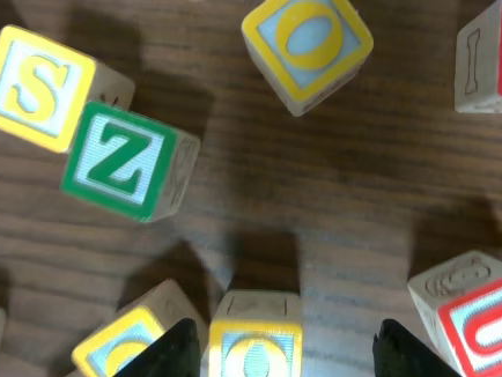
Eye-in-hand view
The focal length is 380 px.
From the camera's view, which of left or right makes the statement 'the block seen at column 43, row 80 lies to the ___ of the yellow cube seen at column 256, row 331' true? Left
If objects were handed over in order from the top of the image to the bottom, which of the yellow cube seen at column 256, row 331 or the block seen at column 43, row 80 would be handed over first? The block
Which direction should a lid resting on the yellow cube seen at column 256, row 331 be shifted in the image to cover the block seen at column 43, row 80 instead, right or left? Left
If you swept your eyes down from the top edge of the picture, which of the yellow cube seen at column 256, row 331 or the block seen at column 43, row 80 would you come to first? The block
